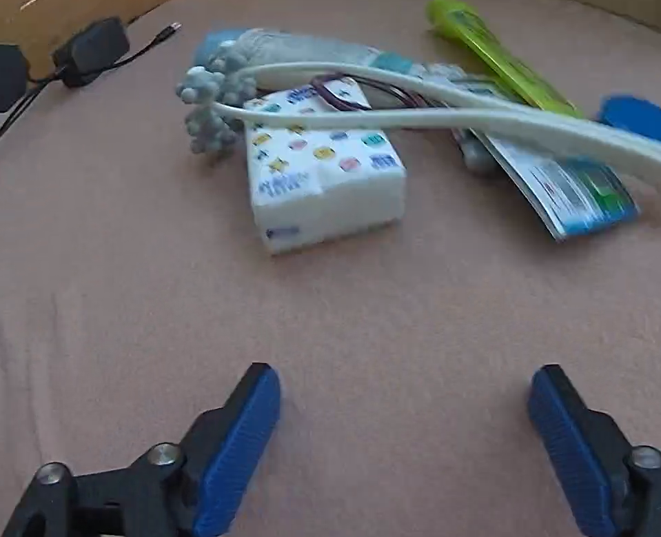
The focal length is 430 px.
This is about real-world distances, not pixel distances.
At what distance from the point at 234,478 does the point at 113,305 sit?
11.5cm

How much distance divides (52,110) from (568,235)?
1.380 ft

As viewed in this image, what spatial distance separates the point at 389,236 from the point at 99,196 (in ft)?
0.55

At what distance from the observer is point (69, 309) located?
0.568 ft

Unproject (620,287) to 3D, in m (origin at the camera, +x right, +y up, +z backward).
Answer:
(0.107, -0.008, -0.132)

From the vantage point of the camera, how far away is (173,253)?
0.18 m

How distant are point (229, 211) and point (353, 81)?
3.27 inches

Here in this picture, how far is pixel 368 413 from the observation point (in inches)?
4.97

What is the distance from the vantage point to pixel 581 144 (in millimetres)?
152

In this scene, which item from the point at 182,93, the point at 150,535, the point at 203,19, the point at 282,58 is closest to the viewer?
the point at 150,535

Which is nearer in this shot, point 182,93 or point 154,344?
point 154,344

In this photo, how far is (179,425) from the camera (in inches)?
5.28

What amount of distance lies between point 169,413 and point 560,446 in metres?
0.12

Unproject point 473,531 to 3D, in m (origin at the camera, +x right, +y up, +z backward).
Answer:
(0.037, -0.075, -0.099)

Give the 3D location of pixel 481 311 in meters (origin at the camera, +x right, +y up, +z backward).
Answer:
(0.051, -0.015, -0.139)

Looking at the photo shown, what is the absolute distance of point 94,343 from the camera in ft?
0.52

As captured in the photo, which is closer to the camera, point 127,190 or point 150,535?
point 150,535

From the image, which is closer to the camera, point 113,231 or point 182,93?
point 182,93

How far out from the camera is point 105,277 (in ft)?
0.59

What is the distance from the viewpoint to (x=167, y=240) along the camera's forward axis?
0.19 metres

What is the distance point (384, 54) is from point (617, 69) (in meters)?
0.17

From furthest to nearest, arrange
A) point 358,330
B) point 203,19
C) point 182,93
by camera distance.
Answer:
point 203,19
point 182,93
point 358,330

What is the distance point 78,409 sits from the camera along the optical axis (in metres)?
0.14
